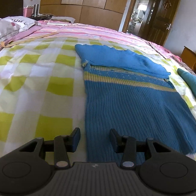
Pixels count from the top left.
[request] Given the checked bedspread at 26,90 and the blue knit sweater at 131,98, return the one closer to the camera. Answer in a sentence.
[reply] Of the checked bedspread at 26,90 and the blue knit sweater at 131,98, the camera is closer to the checked bedspread.
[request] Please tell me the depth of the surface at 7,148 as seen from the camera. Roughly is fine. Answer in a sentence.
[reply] From the lens, the surface at 7,148 is about 107 mm away.
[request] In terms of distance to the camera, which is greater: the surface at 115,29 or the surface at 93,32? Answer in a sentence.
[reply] Comparing how far the surface at 115,29 and the surface at 93,32 are from the camera, the farther is the surface at 115,29.
